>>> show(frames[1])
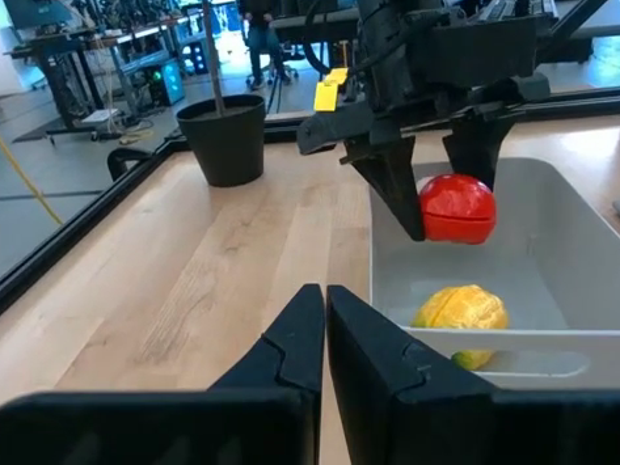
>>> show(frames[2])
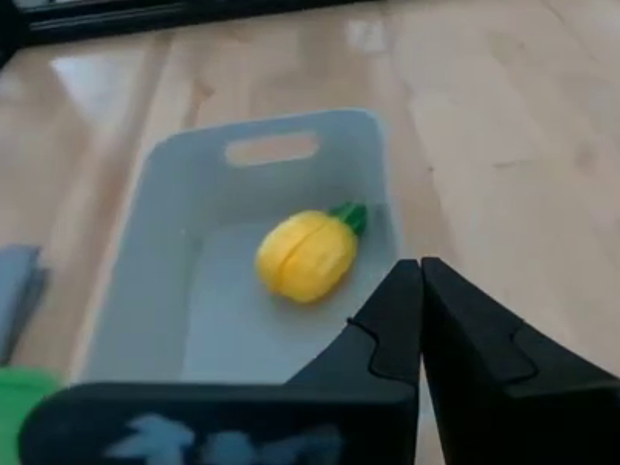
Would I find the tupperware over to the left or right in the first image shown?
right
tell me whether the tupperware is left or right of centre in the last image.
left
